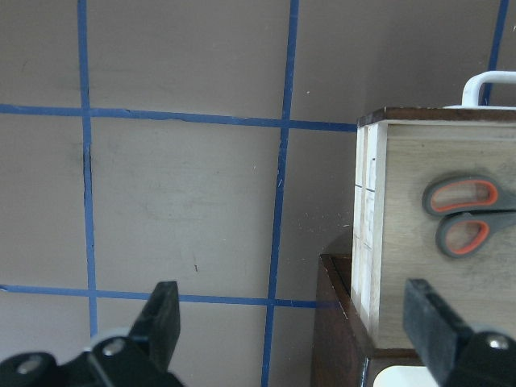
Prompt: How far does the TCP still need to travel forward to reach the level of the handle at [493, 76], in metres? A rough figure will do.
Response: 0.18 metres

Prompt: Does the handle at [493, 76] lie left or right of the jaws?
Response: Right

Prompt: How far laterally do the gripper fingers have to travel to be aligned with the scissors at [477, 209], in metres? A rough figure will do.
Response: Right: 0.19 metres

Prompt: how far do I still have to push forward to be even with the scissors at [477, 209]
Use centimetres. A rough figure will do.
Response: 20 centimetres

